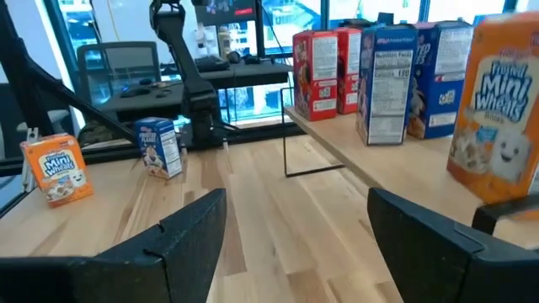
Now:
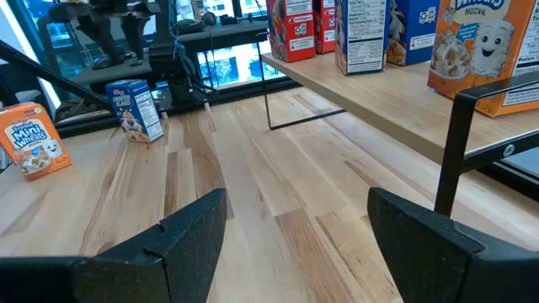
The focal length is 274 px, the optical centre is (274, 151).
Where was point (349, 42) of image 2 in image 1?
[371, 116]
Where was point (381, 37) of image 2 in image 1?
[403, 115]
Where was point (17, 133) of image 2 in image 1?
[49, 162]
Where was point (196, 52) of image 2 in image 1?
[218, 89]
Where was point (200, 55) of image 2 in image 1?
[220, 89]
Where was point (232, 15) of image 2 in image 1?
[254, 53]
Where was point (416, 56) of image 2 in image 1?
[435, 133]
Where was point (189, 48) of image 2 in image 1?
[213, 85]
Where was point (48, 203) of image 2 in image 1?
[67, 234]
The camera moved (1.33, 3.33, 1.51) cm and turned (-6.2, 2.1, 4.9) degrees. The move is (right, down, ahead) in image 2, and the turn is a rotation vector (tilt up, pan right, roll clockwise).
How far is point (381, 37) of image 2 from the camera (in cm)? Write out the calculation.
Same point in image 1: (403, 115)
Lens distortion: small
With the camera's turn undone = (403, 115) rotated by (6.2, -2.1, -4.9) degrees = (389, 75)
Parallax in y = 75 - 37 = 38 px
Pixels from centre = 75 - 151 = -76 px
Depth = (focal length * move down - pixels from centre * move ahead) / parallax = (274 * 3.33 - (-76) * 1.51) / 38 = (912.42 - (-114.76)) / 38 = 1027.18 / 38 = 27.0 cm
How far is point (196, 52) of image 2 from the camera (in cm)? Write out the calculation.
Same point in image 1: (218, 89)
Lens distortion: small
With the camera's turn undone = (218, 89) rotated by (6.2, -2.1, -4.9) degrees = (199, 62)
Parallax in y = 62 - 52 = 10 px
Pixels from centre = 62 - 151 = -89 px
Depth = (focal length * move down - pixels from centre * move ahead) / parallax = (274 * 3.33 - (-89) * 1.51) / 10 = (912.42 - (-134.39)) / 10 = 1046.81 / 10 = 104.7 cm
